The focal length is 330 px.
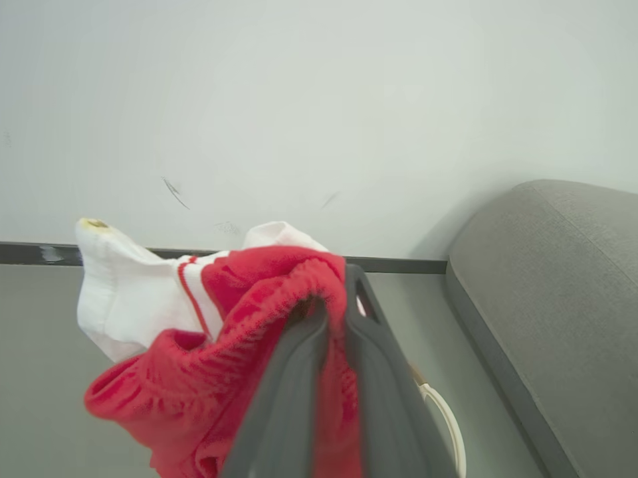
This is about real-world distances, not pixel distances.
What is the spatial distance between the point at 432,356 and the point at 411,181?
33.8 cm

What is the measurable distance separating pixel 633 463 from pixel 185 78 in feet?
2.340

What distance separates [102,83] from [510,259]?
636 millimetres

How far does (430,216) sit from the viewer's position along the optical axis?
66.0 centimetres

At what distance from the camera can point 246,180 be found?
524 mm

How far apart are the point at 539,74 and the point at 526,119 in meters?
0.079

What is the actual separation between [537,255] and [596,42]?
336 millimetres

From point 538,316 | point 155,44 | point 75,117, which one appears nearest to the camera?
point 155,44

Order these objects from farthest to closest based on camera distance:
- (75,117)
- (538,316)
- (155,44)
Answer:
(538,316), (75,117), (155,44)

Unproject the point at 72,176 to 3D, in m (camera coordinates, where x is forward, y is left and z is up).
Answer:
(0.469, 0.348, 0.088)

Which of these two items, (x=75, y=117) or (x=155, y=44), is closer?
(x=155, y=44)

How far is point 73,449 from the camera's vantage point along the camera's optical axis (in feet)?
1.284

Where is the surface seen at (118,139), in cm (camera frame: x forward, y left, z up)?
(44.2, 26.7, 13.3)

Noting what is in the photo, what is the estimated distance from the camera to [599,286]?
40.7 cm

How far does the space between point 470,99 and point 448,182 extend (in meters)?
0.163

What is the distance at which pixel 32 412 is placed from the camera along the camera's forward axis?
406 millimetres

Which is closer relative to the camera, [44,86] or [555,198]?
[44,86]

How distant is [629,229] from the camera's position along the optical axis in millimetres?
437

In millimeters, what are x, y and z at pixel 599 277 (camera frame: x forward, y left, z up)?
(410, -380, -54)

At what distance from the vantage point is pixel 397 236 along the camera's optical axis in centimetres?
68.8

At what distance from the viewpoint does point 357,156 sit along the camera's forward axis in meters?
0.523

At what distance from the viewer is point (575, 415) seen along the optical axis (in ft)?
1.359
